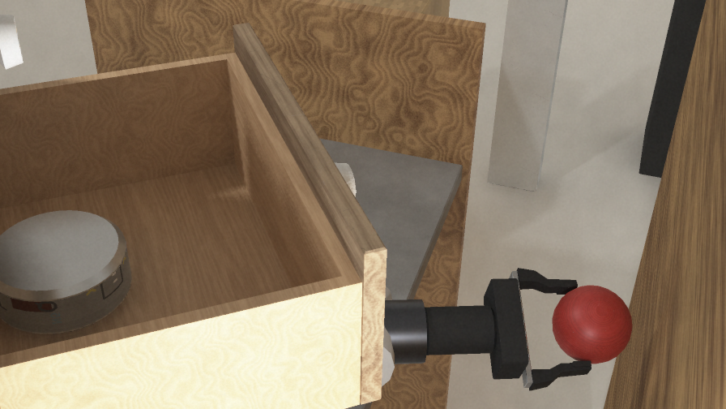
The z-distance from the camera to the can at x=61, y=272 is 0.561 metres.
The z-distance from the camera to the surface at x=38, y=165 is 0.659 metres.
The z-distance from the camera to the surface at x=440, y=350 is 0.925 metres.
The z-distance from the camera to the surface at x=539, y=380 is 0.912 metres.
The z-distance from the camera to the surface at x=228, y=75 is 0.668 metres.
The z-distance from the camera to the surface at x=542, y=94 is 2.351 metres.
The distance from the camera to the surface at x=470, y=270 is 2.267 metres.
